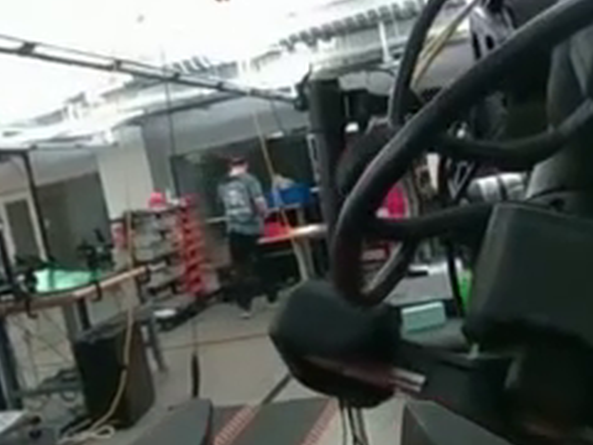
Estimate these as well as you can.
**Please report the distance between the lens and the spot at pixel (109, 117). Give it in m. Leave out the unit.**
5.482

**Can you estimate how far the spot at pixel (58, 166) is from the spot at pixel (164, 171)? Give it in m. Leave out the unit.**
0.720

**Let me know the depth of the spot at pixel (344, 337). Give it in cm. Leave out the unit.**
27.4

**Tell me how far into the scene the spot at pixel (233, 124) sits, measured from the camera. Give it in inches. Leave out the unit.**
222.5

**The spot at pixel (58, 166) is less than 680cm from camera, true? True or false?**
true

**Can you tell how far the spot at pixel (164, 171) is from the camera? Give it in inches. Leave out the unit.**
218.3

